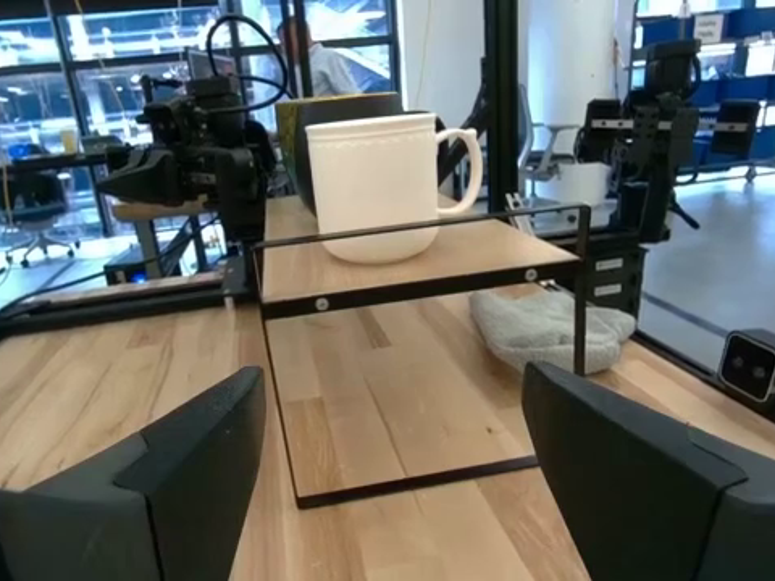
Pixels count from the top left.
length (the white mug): 0.123 m
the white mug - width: 0.067 m
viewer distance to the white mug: 0.331 m
